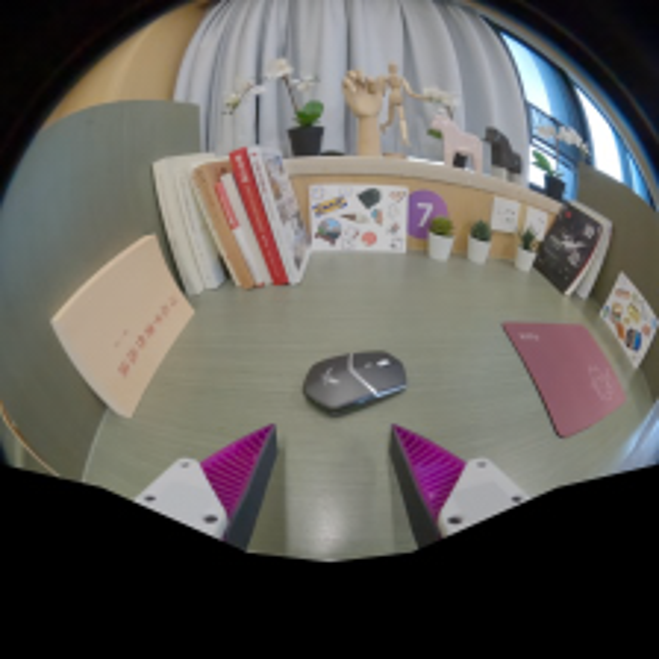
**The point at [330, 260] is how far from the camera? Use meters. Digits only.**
0.519

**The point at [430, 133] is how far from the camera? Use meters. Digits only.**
0.608

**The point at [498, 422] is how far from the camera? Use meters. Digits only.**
0.214

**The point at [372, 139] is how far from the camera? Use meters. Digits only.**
0.463

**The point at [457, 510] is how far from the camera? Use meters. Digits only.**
0.064

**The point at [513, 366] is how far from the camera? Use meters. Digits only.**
0.271

